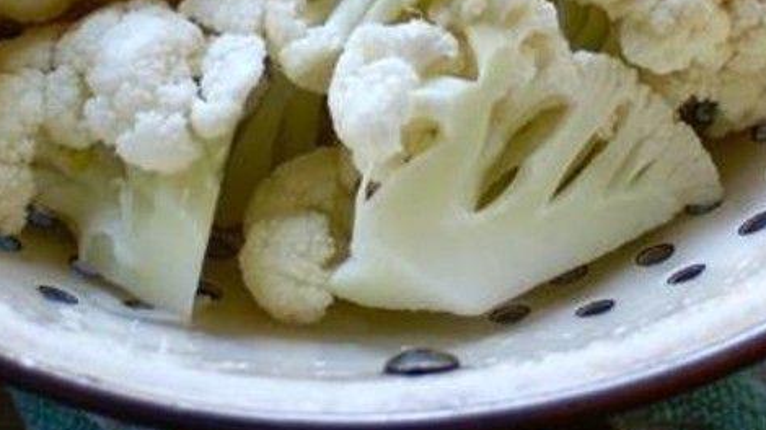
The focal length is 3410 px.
Query: Actual length of the cauliflower @ 466,163, please. I need it in inches. Roughly is fine. Number only.
Result: 3
